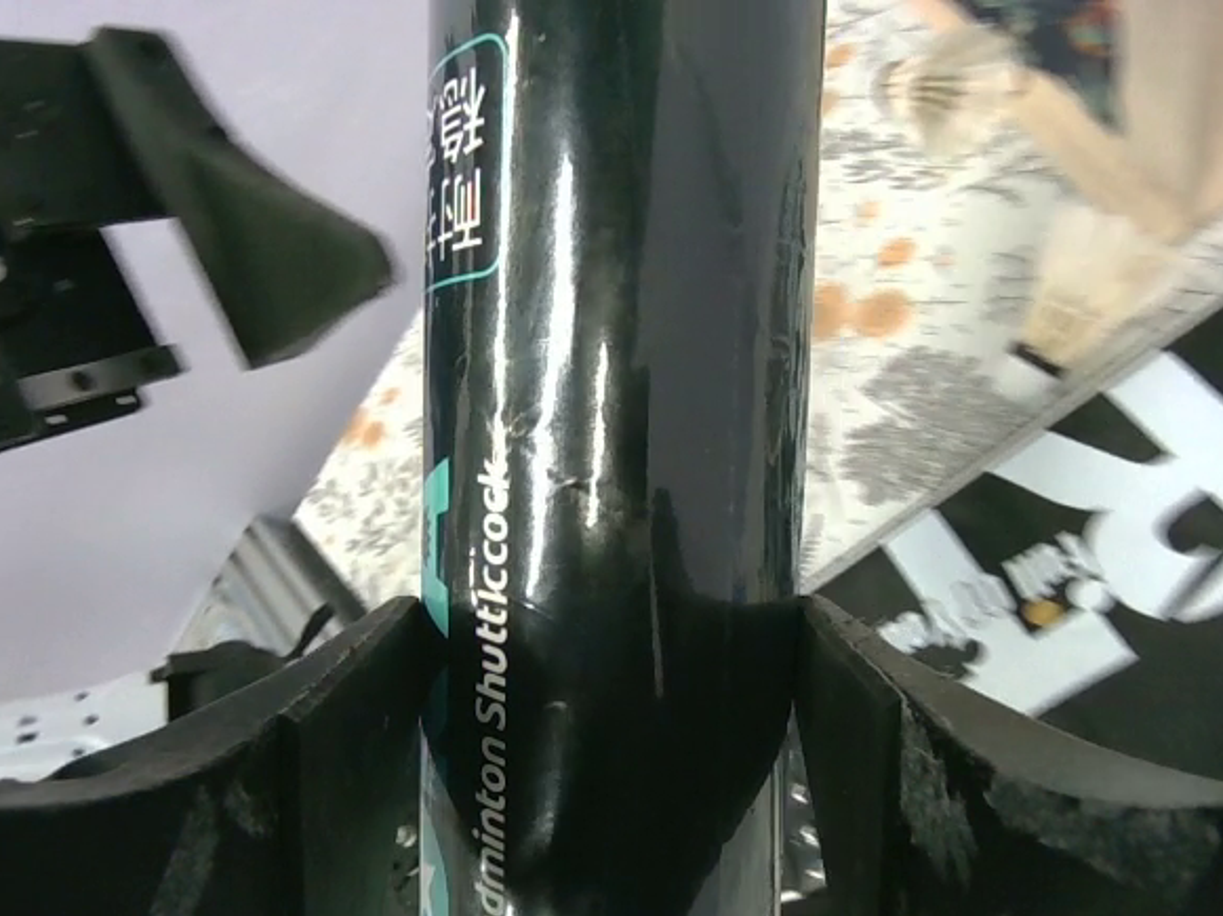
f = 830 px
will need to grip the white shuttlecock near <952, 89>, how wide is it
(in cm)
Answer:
About 7.1 centimeters
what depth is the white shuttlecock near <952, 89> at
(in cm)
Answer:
About 47.8 centimeters
